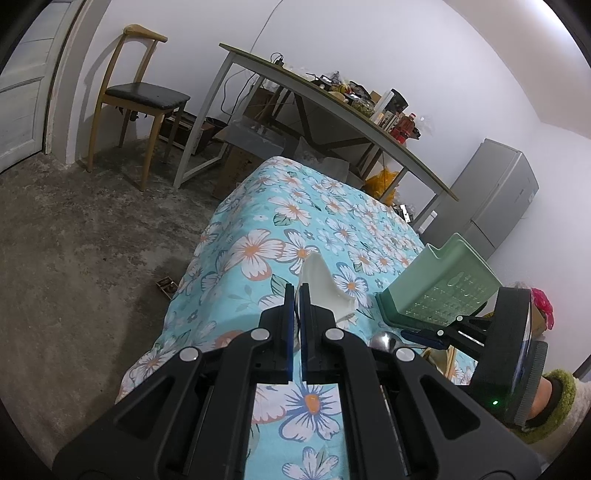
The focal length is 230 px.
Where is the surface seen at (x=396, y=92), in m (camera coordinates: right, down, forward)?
(0.773, -1.111, 1.393)

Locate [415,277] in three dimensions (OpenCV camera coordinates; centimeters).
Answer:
(14.9, 5.3, 25.3)

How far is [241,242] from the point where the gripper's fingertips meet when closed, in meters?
0.130

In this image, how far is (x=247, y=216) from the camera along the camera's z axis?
0.940ft

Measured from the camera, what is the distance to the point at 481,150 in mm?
1720

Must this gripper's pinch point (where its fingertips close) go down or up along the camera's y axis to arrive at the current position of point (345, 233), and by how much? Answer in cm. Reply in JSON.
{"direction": "up", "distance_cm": 3.7}

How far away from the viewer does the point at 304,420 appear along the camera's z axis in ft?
0.381

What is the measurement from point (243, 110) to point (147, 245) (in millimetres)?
1040

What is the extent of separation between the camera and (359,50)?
153.8cm

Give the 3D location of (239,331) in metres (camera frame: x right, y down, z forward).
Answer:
(-0.043, 0.072, 0.154)

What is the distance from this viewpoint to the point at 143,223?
2.455 ft

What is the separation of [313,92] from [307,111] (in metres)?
0.994

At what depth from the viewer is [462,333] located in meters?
0.177

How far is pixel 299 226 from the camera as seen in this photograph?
0.305 metres

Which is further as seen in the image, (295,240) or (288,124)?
(288,124)

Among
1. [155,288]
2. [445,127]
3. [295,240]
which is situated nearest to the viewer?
[295,240]

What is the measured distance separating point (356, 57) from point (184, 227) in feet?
6.720

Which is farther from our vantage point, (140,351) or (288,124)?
(288,124)

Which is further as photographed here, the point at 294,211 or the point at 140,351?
the point at 140,351

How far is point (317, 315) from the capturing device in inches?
3.78

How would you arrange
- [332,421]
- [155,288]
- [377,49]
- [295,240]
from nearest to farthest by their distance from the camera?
[332,421]
[295,240]
[155,288]
[377,49]

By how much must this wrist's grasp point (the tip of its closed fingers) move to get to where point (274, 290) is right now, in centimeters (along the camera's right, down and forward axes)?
(-2.1, 1.6, 7.1)

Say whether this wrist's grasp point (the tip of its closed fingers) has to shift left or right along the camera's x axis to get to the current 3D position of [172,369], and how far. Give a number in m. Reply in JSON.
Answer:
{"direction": "left", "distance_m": 0.040}

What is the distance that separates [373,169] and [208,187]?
57.56 inches

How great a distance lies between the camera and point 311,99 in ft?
2.505

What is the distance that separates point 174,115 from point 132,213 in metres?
0.923

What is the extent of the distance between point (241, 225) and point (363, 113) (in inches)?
41.83
